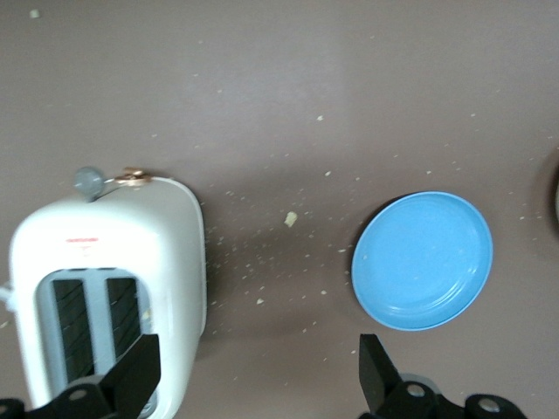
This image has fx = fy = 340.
To reach the toaster, how far do I go left or right, up or down, forward or back (centimetres)?
Answer:
13 cm left, 1 cm up, 10 cm forward
find the forward offset of the blue plate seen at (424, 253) from the fingertips along the gripper's pointing direction
I need it in centimetres.
Answer:
around 31 cm
State the lateral offset of the blue plate with respect to the gripper tips. I need it in centimetres.
Answer:
21 cm right
